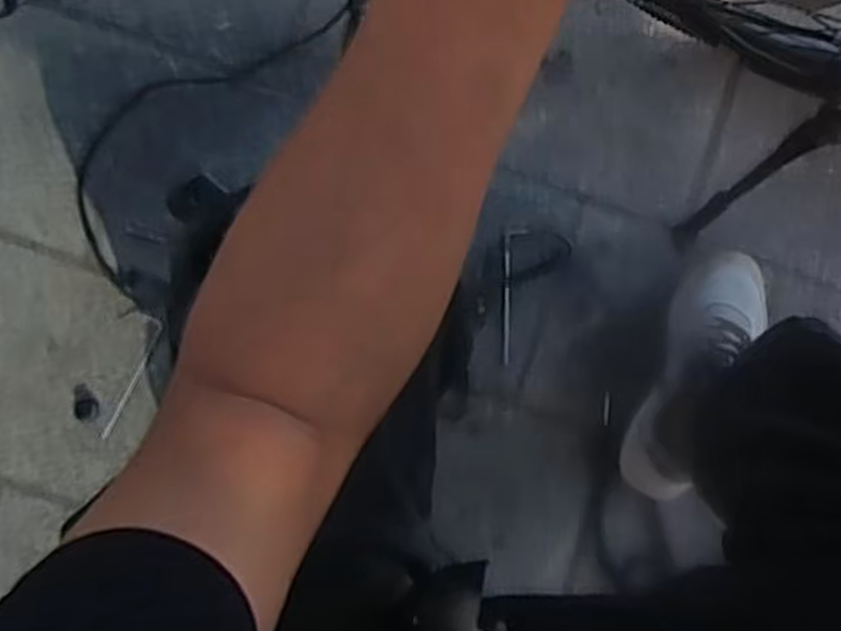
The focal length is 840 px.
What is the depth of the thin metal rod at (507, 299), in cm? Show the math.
Edges: (510, 232), (505, 366)
Actual size ~ 14.1 cm
Apparent size = sqrt((510 - 505)**2 + (366 - 232)**2) = 134 px
Distance = focal length * actual size / apparent size = 840 * 14.1 / 134 = 88.4 cm
